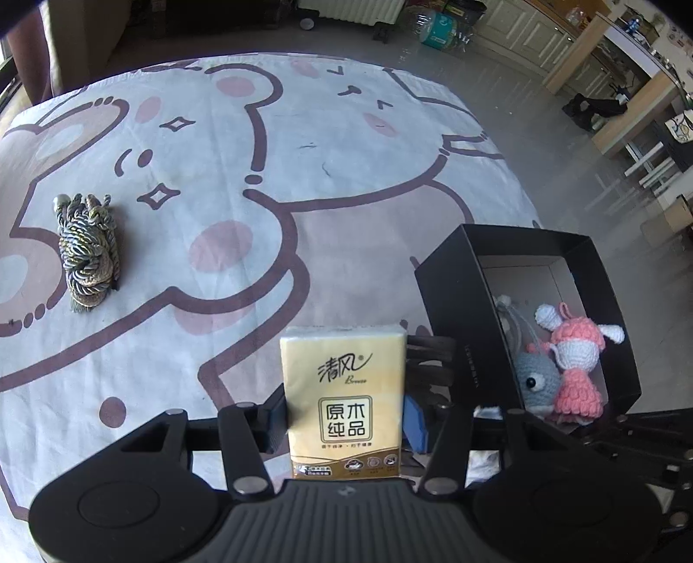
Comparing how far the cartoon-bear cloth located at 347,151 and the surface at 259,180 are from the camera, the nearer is the surface at 259,180.
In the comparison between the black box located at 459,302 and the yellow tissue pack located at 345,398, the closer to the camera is the yellow tissue pack.
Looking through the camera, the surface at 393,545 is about 44 mm away.
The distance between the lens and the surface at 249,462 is 69 mm.
